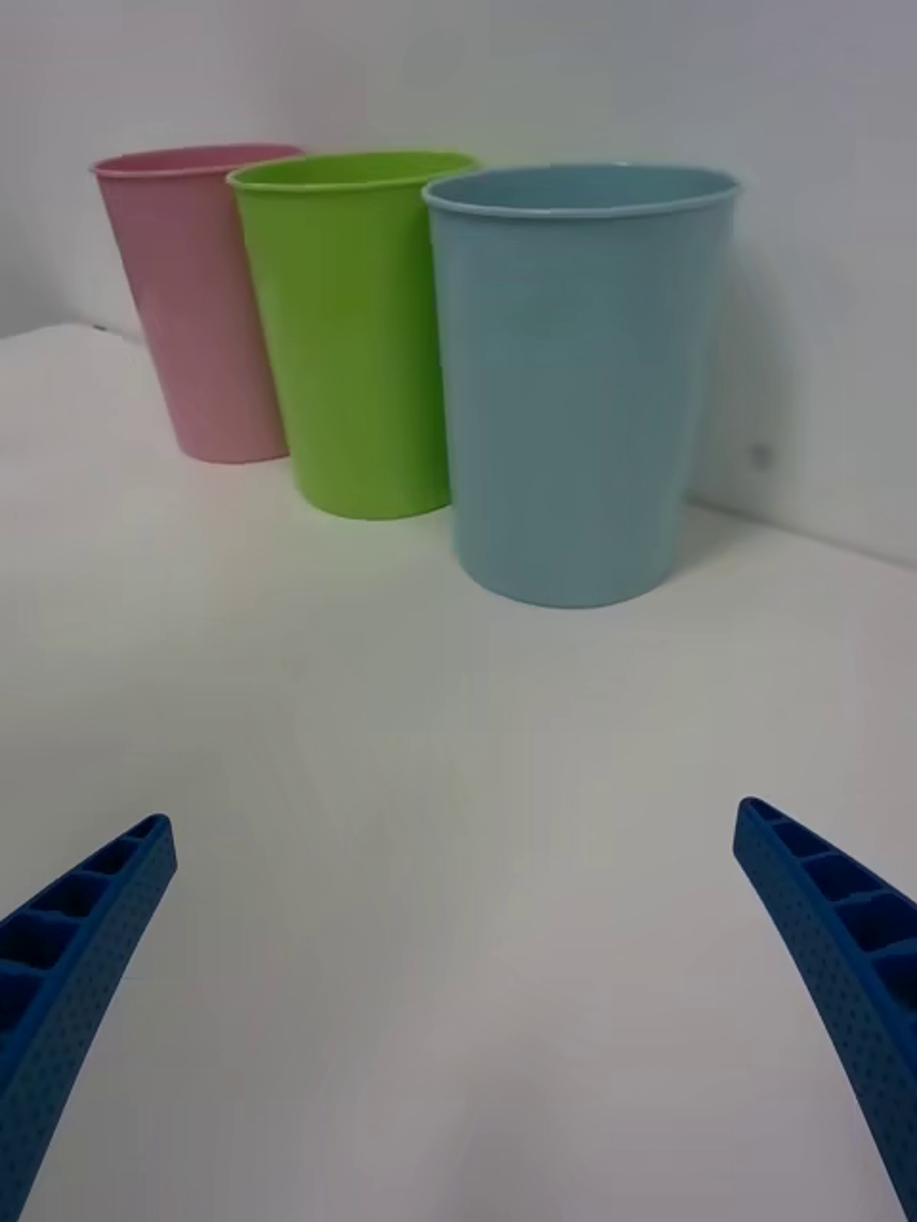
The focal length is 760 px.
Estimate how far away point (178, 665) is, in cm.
43.6
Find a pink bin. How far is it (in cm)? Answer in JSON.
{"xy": [180, 235], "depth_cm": 53.0}
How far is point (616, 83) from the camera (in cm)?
45.1
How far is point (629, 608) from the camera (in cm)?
45.9
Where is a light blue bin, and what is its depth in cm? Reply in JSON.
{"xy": [574, 340], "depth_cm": 36.1}
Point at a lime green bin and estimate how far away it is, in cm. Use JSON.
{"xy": [342, 273], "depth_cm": 45.1}
